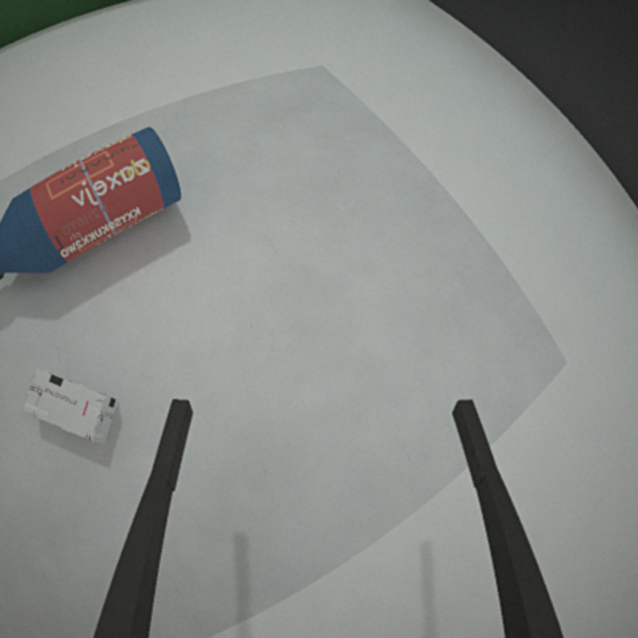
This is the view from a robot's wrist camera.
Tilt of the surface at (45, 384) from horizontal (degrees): 0
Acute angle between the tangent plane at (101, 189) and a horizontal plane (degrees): 38
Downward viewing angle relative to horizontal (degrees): 66
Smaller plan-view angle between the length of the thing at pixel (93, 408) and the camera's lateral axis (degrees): 13
